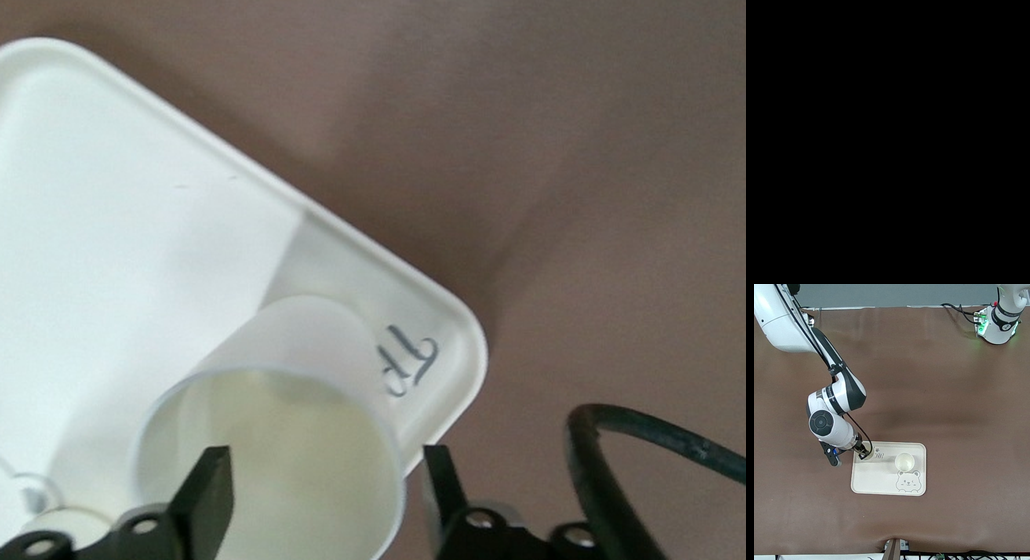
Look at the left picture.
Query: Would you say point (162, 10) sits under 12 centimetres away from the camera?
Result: No.
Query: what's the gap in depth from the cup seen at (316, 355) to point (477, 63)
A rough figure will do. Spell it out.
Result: Four centimetres.
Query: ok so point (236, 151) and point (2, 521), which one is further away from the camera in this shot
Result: Point (2, 521).
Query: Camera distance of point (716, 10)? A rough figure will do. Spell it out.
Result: Eighteen centimetres.
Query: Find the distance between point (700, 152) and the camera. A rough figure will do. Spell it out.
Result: Nineteen centimetres.
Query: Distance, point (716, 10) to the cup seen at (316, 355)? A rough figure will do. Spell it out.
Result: Seventeen centimetres.
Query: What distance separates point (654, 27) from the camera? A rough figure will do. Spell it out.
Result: Eighteen centimetres.
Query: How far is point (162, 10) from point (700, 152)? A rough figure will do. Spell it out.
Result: Twenty centimetres.
